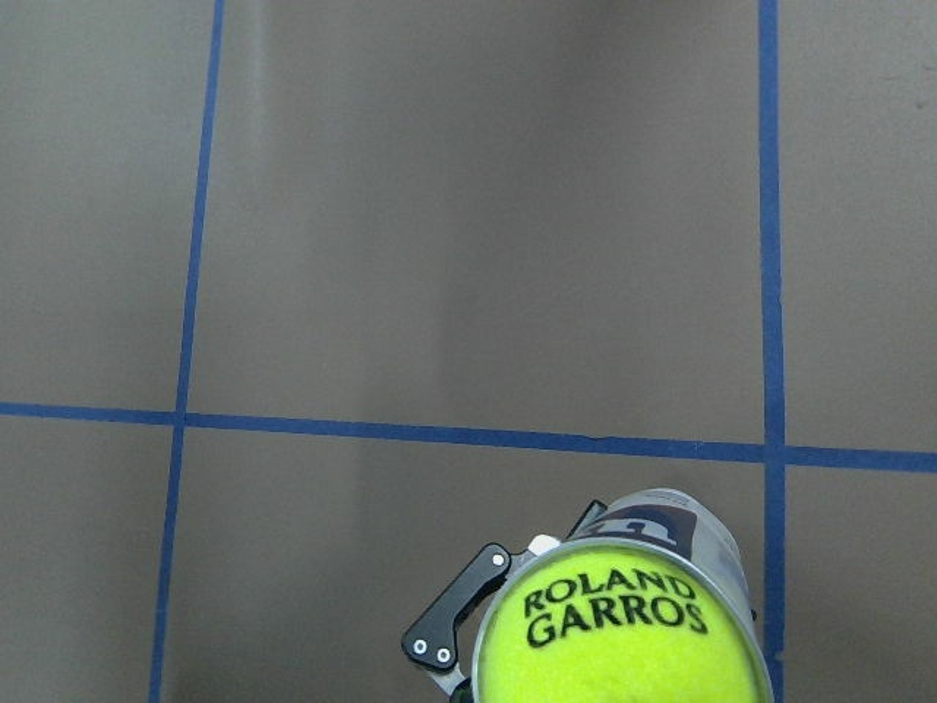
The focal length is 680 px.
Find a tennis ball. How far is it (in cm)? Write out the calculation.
Location: (603, 623)
Edges: (483, 622), (735, 622)
Span in the image = 735 - 483 = 252 px
Real span ≈ 6.2 cm
Depth = focal length · real span / span in the image = 680 · 6.2 / 252 = 16.7 cm
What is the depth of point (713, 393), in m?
0.38
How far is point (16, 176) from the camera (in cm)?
59.1
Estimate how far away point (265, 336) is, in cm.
48.2
